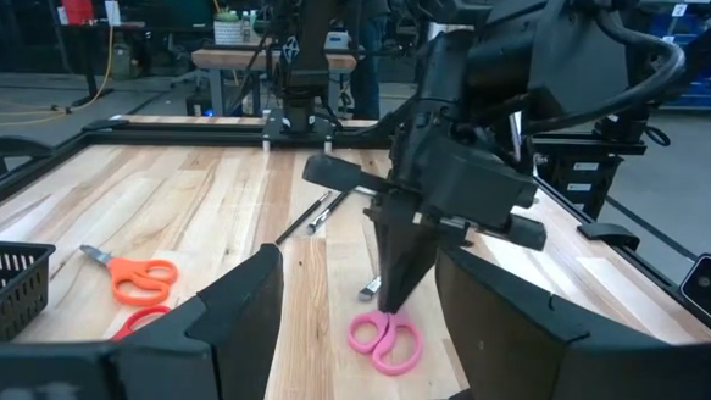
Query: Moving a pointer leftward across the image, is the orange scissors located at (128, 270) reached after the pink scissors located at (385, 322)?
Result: Yes
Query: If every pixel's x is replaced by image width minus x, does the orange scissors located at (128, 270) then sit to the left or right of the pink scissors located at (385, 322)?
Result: Right
